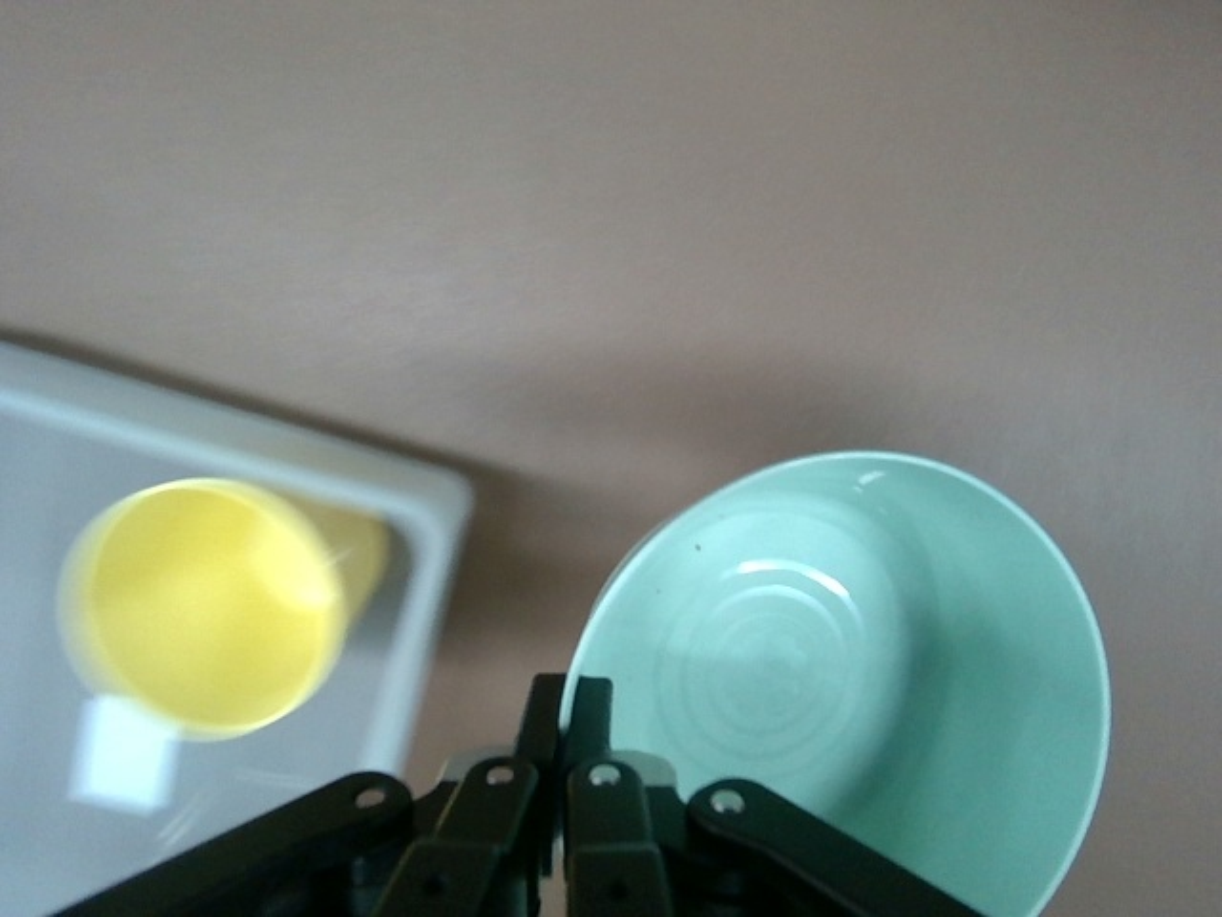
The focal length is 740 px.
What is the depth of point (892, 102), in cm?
28.0
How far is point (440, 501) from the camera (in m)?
0.29
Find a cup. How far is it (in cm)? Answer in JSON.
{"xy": [214, 593], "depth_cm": 27.1}
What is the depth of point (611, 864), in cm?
8.9
